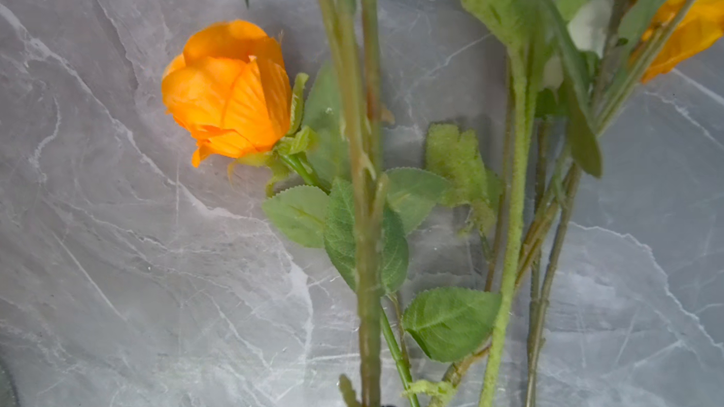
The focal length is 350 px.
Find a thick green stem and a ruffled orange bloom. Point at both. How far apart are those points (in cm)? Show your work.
Thick green stem: pixel (519, 64), depth ≈ 15.4 cm
Ruffled orange bloom: pixel (224, 85), depth ≈ 16.1 cm
Offset in the image plane ≈ 13.4 cm
Depth offset = 16.1 − 15.4 = 0.7 cm
Straight-line distance = √(offset in the image plane² + depth offset²) = √(13.4² + 0.7²) = 13.4 cm
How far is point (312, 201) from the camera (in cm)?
19.1
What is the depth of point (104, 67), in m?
0.214
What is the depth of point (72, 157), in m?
0.212
